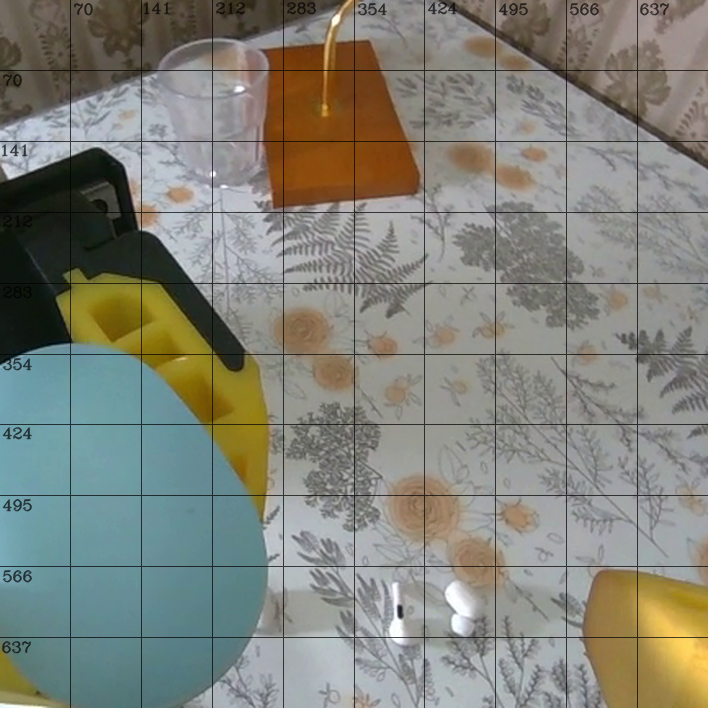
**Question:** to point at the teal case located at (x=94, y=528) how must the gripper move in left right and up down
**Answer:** The gripper is lined up with the teal case located at (x=94, y=528) once it moves 2.7 cm left and 1.2 cm up.

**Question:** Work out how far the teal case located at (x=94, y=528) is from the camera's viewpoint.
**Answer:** The picture puts the teal case located at (x=94, y=528) at a depth of 9.0 cm.

